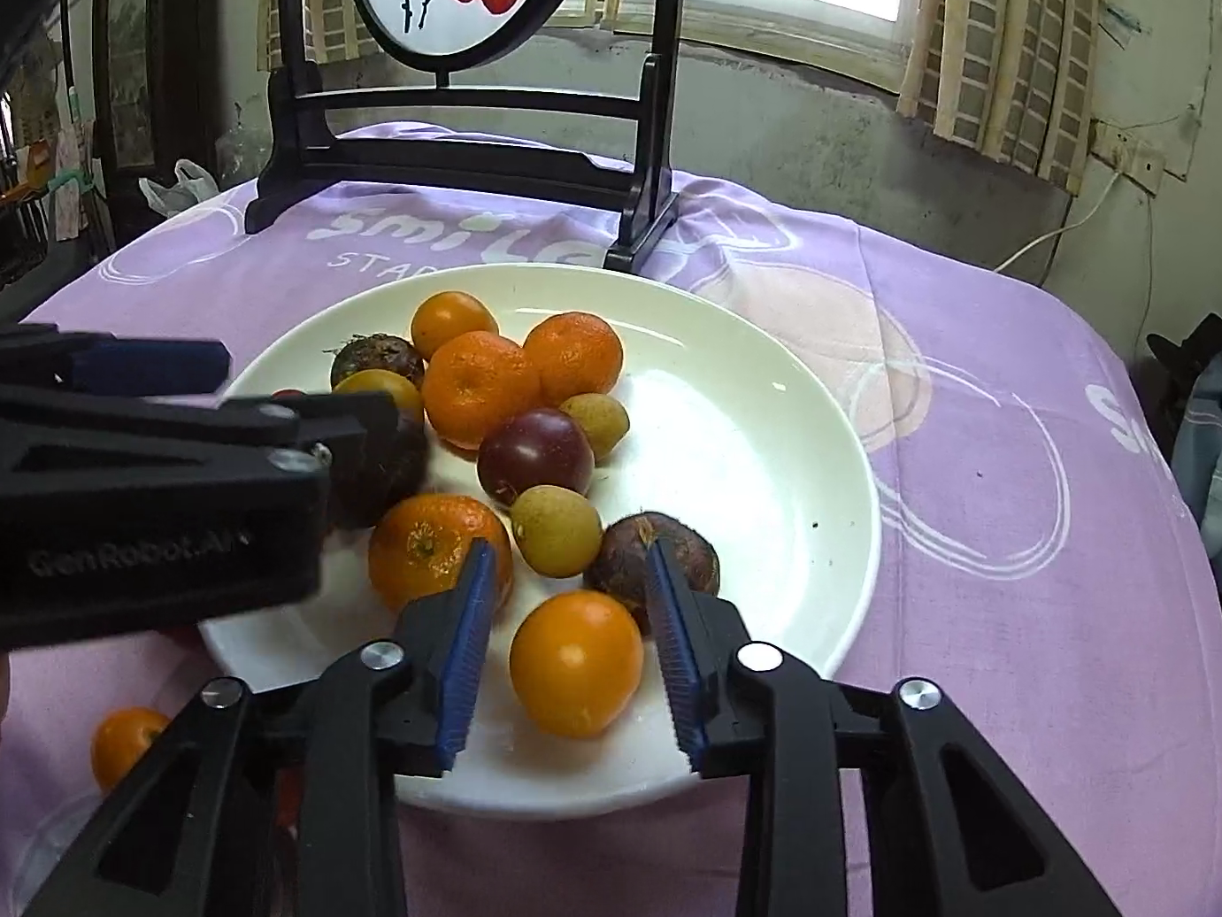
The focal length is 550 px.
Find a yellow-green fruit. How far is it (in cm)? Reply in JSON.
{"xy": [557, 528], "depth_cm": 15.2}
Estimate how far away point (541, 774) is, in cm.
11.5
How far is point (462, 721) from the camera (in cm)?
7.4
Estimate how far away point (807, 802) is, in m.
0.05
